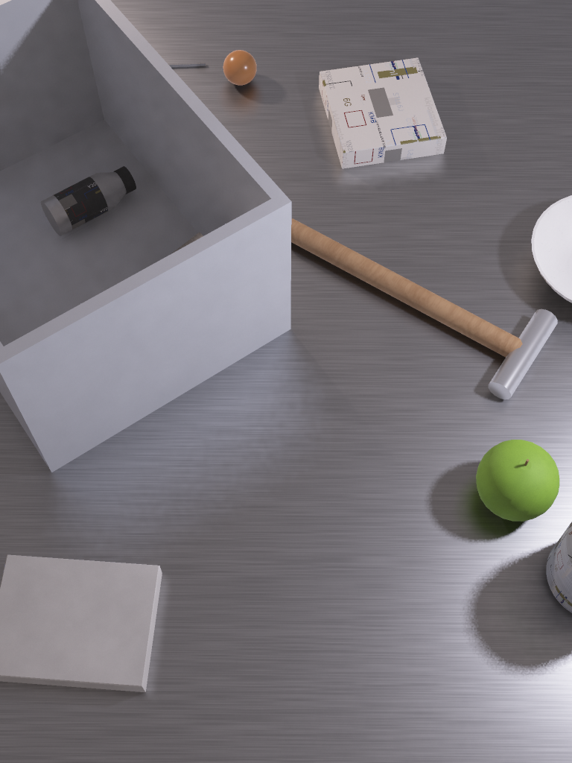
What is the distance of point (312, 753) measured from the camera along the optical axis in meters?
0.881

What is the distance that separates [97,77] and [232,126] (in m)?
0.175

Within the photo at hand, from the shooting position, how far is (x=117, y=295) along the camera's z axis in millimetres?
854

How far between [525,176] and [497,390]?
311 millimetres

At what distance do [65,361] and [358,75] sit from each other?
592 mm

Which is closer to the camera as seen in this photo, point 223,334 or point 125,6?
point 223,334

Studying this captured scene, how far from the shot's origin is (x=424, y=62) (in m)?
1.295

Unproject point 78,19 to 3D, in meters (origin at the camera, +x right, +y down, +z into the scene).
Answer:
(-0.231, -0.404, 1.104)

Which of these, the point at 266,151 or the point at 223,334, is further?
the point at 266,151

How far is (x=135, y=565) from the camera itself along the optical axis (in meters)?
0.940

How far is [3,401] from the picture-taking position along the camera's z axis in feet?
3.456

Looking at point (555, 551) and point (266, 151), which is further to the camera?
point (266, 151)

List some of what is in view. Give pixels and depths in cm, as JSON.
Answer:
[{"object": "ball", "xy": [240, 67], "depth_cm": 124.1}]

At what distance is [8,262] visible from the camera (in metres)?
1.137

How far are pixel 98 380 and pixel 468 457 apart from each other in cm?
38.4

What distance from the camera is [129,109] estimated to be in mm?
1133

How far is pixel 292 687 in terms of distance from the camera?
909 mm

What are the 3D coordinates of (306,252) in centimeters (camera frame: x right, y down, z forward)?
(2.4, -14.9, 114.7)
